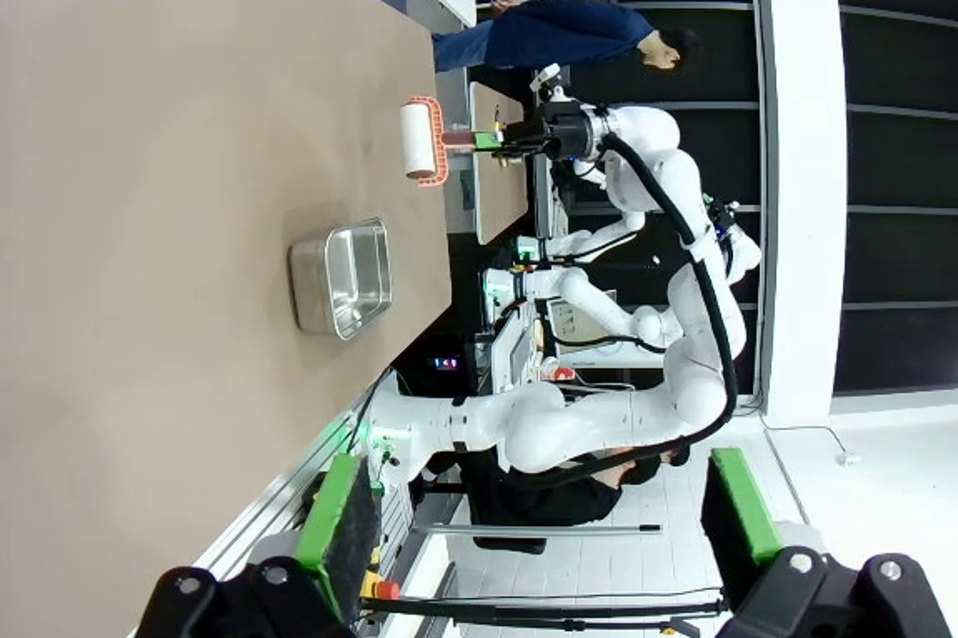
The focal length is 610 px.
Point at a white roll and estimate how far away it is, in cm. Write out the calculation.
Location: (417, 125)
Edges: (414, 103), (420, 178)
Size in the image = sqrt((420 - 414)**2 + (178 - 103)**2) = 75 px
Physical size ~ 10.8 cm
Distance from the camera = focal length * physical size / size in the image = 610 * 10.8 / 75 = 87.8 cm
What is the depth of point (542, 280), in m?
2.267
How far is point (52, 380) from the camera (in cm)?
31.1
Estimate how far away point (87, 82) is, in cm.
33.5
